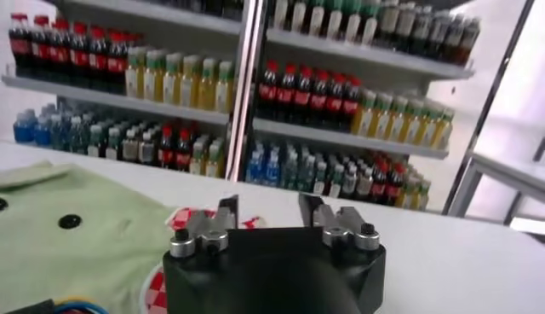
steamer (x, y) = No steamer in this image
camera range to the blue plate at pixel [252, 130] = Not found
the spot at pixel [308, 55] to the spot at pixel [72, 233] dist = 132 cm
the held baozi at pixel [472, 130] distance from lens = Not in frame
